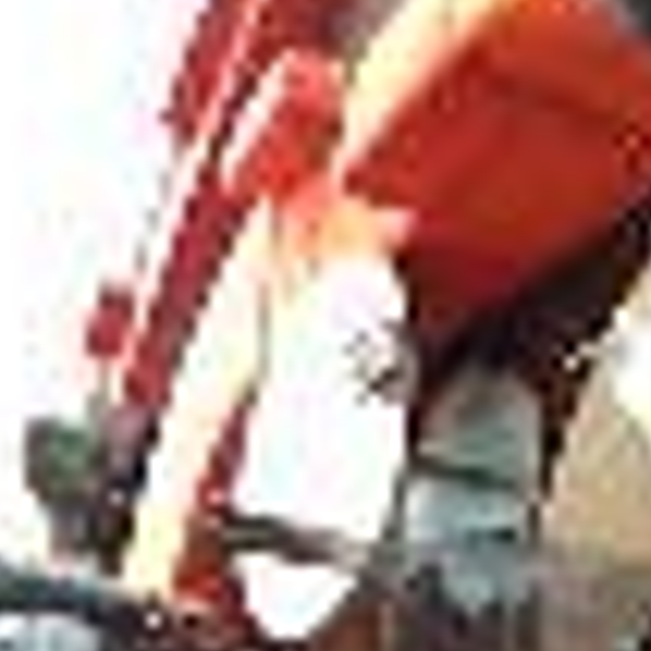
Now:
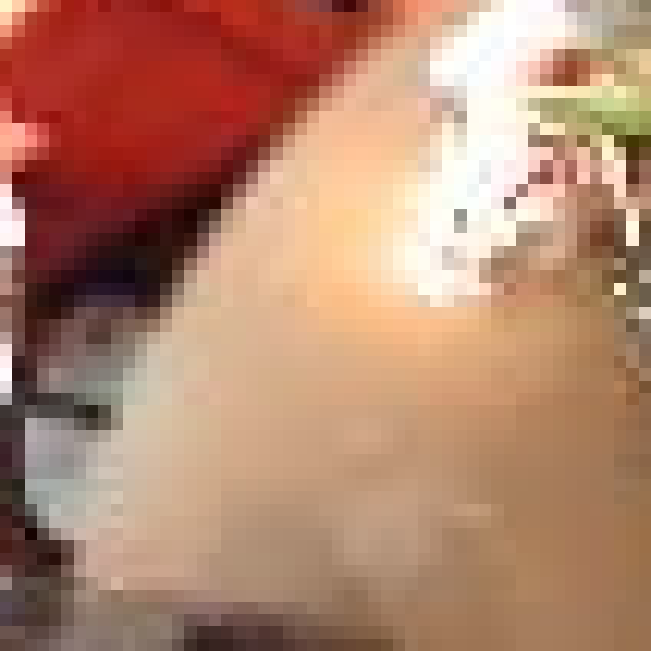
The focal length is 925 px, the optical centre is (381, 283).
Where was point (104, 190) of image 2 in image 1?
[482, 266]
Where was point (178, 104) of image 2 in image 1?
[550, 181]
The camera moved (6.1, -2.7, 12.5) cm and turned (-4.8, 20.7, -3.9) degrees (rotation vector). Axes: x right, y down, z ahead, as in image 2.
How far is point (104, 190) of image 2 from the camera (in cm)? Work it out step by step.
In image 1: (482, 266)
Lens distortion: small
Corrected for the turn = (482, 266) rotated by (4.8, -20.7, 3.9) degrees = (146, 181)
Parallax in x = 146 - 104 = 42 px
Pixels from centre = 146 - 381 = -235 px
Depth = (focal length × move right - pixels from centre × move ahead) / parallax = (925 × 6.1 - (-235) × 12.5) / 42 = (5642.5 - (-2937.5)) / 42 = 8580 / 42 = 204.3 cm
